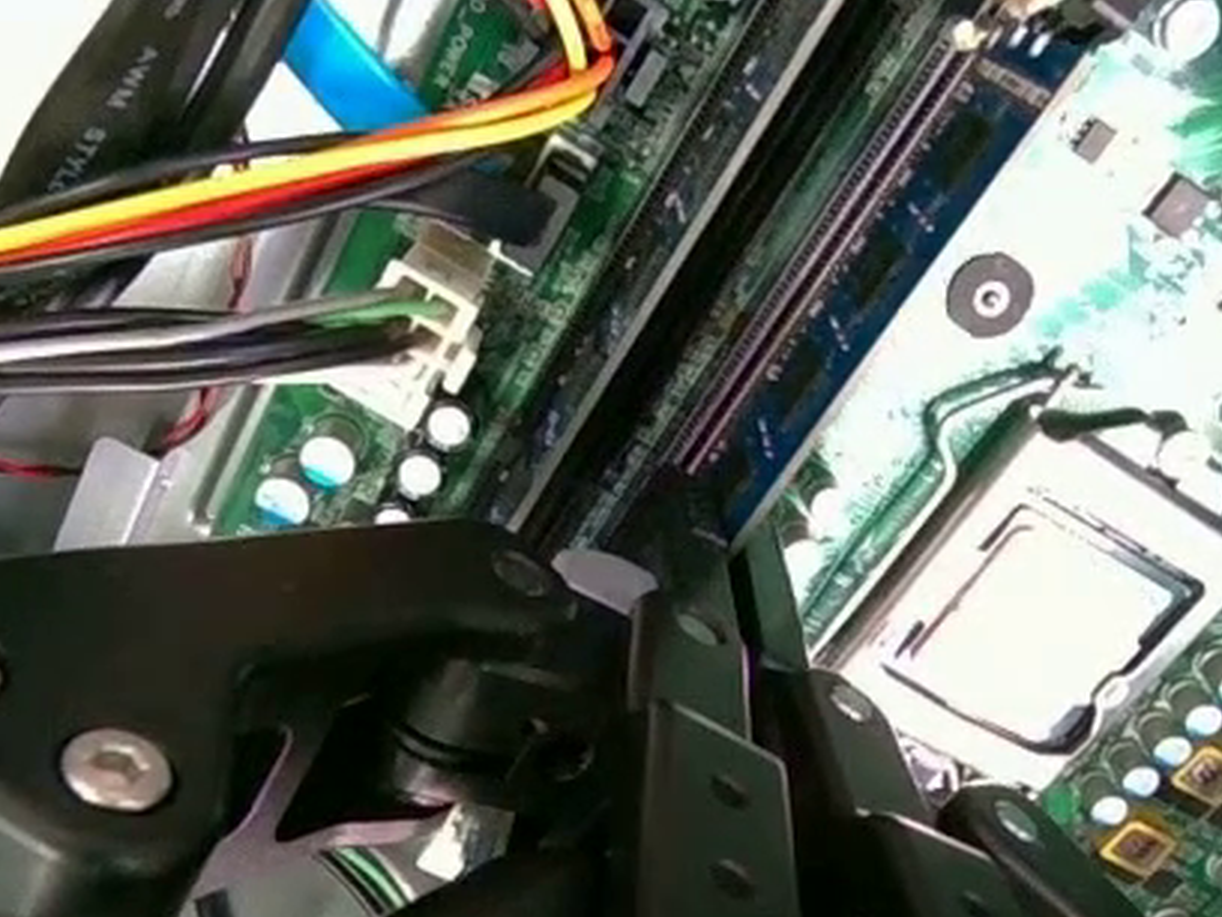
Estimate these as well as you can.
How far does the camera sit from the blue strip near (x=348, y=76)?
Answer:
11.5 cm
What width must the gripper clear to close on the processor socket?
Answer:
5.4 cm
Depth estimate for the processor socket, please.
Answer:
18.0 cm
